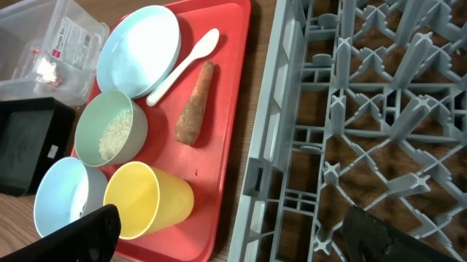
(1) If the robot's other arm moved the grey rack at pixel 379,109 into line with this gripper, toward which side of the image would it move it?
Solution: left
(2) The grey rack at pixel 379,109 stays put; if you carried the red tray at pixel 233,87 there, would you move it right or left across the image?
Solution: right
(3) Will moving the gripper forward by 400 mm undershoot the red tray at pixel 233,87 at the fingertips?
Solution: no
